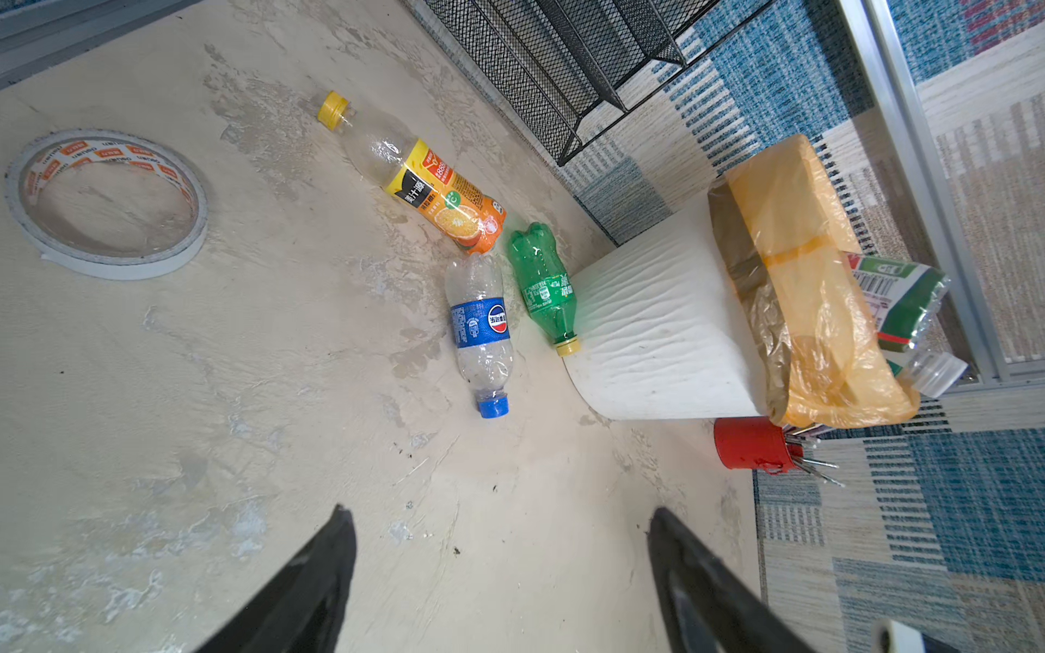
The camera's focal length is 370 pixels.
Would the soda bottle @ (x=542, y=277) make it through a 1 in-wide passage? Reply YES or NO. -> NO
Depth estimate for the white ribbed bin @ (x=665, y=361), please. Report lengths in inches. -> Its depth is about 15.3 in.
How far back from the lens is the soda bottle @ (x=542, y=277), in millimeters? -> The depth is 449 mm.
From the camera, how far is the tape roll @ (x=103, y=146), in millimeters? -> It's about 242 mm away.
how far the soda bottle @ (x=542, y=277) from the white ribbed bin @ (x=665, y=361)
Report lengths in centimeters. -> Roughly 16.5 cm in a straight line.
